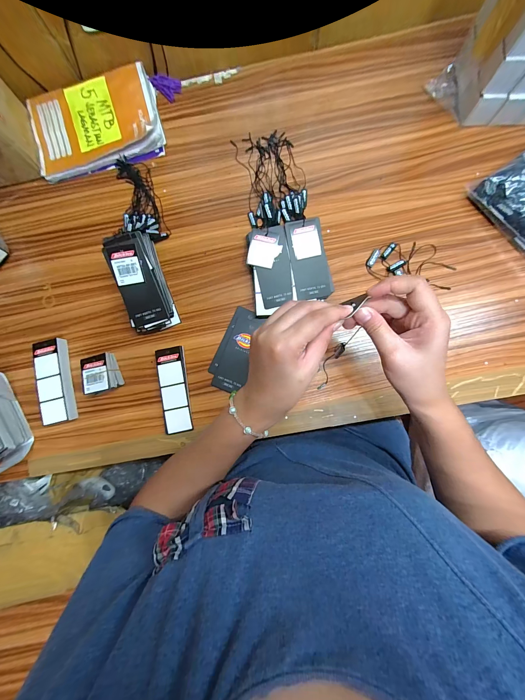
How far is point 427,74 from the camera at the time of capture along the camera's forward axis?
42.7cm

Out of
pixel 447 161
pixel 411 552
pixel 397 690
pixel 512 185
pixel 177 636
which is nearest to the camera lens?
pixel 397 690

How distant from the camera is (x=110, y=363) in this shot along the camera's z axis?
0.380 metres

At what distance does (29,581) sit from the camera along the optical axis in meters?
0.365

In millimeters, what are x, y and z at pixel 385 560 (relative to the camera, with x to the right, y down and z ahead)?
(86, 147, 187)

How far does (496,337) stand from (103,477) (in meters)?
0.686

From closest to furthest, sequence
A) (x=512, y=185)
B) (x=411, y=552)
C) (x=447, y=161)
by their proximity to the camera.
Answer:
(x=411, y=552) < (x=512, y=185) < (x=447, y=161)

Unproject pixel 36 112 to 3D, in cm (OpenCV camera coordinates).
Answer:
(-37.5, -39.5, 44.4)

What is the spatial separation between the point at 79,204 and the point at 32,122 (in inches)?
6.72

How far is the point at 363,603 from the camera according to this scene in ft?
0.538

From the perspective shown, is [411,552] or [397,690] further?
[411,552]

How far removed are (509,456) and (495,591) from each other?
0.800 meters

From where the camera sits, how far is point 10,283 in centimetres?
43.0

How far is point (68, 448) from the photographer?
1.262 ft

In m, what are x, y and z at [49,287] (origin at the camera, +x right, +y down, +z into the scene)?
(-0.335, -0.099, 0.422)

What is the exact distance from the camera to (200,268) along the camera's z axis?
41.5cm

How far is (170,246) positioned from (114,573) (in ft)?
1.320

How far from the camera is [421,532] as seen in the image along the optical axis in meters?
0.199

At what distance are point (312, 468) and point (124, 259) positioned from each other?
0.357 m

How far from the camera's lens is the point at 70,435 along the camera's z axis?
38.5 centimetres

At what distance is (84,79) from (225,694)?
748mm

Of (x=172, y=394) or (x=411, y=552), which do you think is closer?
(x=411, y=552)

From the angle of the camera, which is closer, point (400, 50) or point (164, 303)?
point (164, 303)
